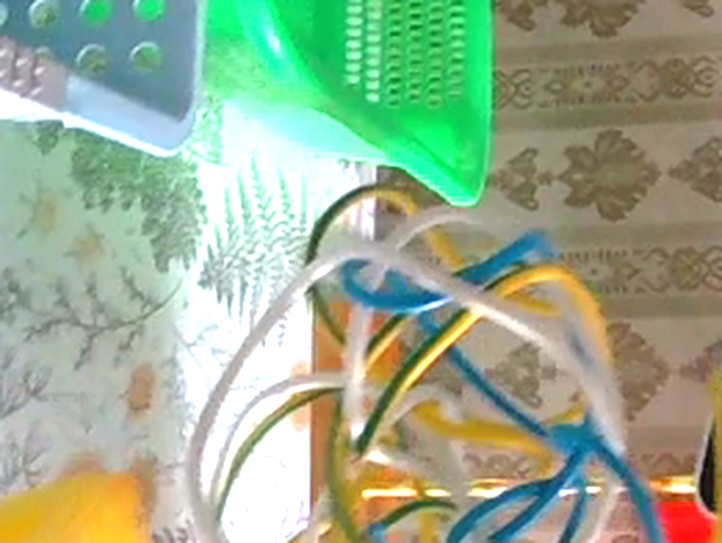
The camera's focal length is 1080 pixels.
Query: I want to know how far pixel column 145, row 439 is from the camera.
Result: approximately 44.0 cm
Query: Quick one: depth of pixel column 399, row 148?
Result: approximately 43.7 cm
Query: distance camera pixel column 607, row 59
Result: approximately 78.8 cm
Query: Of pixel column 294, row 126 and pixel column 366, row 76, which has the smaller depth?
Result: pixel column 294, row 126
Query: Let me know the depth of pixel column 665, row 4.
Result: approximately 78.0 cm
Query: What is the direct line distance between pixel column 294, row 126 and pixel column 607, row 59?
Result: approximately 36.6 cm
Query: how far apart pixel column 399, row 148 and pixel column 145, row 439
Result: approximately 15.1 cm
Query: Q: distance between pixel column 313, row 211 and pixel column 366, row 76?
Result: approximately 8.7 cm
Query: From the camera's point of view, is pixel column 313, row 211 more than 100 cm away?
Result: no
